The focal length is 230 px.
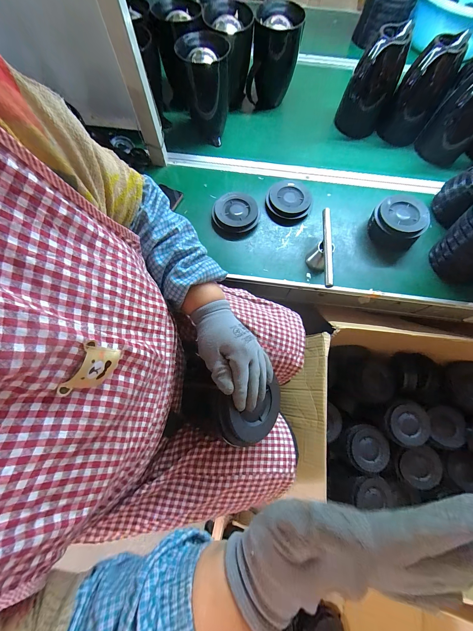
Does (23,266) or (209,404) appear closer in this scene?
(23,266)

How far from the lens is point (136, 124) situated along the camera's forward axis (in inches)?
22.83

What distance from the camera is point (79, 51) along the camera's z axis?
47.7 centimetres

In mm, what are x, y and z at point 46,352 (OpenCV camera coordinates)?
(-126, 25, 156)

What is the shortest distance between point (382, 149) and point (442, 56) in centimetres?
20.5

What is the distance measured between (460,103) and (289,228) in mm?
528

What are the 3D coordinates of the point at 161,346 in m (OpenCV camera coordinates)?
(-0.089, 0.037, 0.279)

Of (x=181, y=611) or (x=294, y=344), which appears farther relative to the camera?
(x=294, y=344)

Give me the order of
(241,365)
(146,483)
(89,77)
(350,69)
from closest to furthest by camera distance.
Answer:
(241,365)
(146,483)
(89,77)
(350,69)

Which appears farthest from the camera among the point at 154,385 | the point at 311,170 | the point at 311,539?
the point at 311,170

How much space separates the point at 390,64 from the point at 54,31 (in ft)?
2.554

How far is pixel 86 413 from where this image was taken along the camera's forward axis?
19.0 cm

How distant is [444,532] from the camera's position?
13.4cm

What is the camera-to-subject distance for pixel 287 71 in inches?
28.08

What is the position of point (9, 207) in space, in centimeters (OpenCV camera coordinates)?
(-15.5, -7.4, 16.1)

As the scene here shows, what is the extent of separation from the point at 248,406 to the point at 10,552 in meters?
0.234

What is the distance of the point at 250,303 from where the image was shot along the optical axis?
0.452m

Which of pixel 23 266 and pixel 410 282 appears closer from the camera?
pixel 23 266

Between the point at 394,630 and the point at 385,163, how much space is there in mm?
1330

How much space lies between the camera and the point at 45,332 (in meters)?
0.156

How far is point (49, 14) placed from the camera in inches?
17.45

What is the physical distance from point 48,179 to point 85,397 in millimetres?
174

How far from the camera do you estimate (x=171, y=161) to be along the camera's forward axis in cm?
66.6
